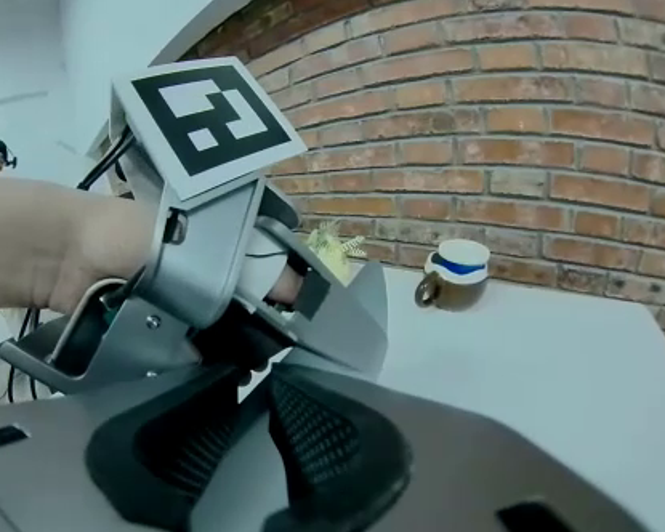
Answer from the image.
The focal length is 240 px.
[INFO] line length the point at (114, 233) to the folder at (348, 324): 129 millimetres
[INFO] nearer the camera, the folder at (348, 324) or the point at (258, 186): the point at (258, 186)
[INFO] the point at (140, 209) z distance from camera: 89 millimetres
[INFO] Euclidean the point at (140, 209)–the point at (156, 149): 34 millimetres
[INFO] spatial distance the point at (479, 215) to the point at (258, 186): 530 millimetres
